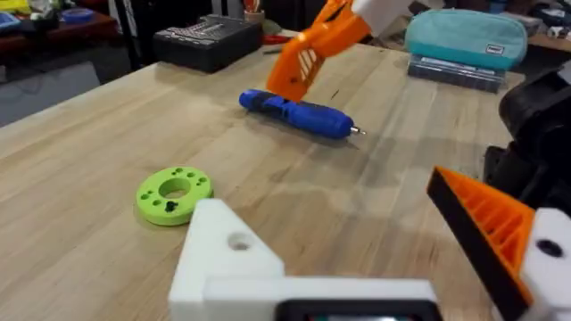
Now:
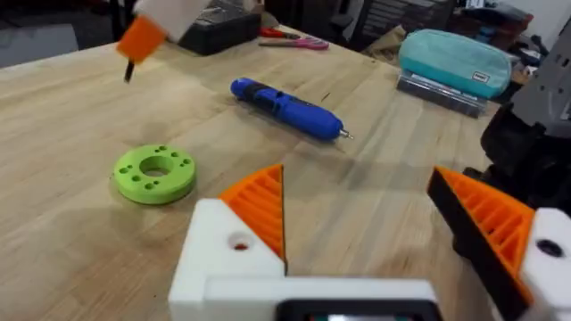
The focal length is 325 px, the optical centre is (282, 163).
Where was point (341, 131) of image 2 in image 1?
[352, 128]
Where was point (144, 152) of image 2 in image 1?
[161, 177]
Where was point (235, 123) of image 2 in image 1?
[247, 135]
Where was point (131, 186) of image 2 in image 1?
[153, 211]
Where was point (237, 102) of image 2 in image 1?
[248, 114]
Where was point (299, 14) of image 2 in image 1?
[302, 15]
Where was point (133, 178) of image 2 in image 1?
[154, 203]
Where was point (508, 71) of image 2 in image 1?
[524, 39]
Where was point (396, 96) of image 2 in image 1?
[408, 83]
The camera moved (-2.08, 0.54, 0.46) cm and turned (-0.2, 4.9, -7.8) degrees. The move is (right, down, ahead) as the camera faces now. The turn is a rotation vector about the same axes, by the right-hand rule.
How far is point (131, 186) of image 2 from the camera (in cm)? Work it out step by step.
Same point in image 1: (153, 211)
Lens distortion: small
With the camera's turn undone = (153, 211) rotated by (0.2, -4.9, 7.8) degrees = (114, 191)
Shift in x = 114 - 131 = -17 px
Pixels from centre = 114 - 282 = -168 px
Depth = (focal length * move right - pixels from centre * move ahead) / shift = (325 * (-2.08) - (-168) * 0.46) / (-17) = (-676 - (-77.28)) / (-17) = -598.72 / (-17) = 35.2 cm
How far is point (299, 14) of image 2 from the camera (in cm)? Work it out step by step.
Same point in image 1: (302, 15)
Lens distortion: small
With the camera's turn undone = (302, 15) rotated by (0.2, -4.9, 7.8) degrees = (294, 16)
Shift in x = 294 - 299 = -5 px, too small to triangulate
Estimated depth: about 156.9 cm
